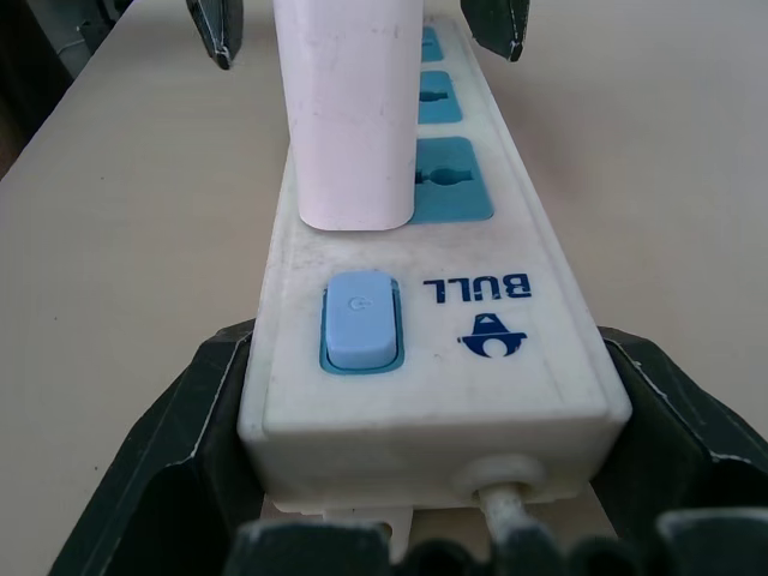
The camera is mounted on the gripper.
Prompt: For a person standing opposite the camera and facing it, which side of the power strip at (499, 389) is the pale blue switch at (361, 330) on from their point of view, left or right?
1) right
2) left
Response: 1) right

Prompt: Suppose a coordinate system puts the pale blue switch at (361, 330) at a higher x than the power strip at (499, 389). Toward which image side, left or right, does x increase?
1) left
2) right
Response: 1) left

